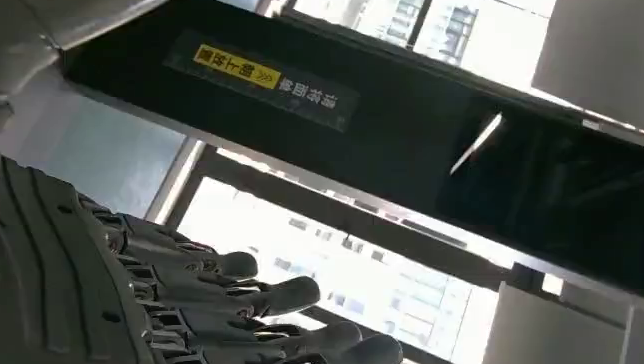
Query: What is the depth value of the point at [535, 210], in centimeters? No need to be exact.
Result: It's roughly 43 centimeters from the lens.
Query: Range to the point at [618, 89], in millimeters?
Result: Looks like 2977 millimeters.
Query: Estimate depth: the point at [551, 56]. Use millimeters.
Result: I'd say 3090 millimeters.
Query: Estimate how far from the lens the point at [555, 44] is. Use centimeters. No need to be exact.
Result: It's roughly 312 centimeters from the lens.
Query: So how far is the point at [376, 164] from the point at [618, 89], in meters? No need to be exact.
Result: It's about 3.23 meters.
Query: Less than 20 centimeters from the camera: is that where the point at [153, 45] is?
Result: No.
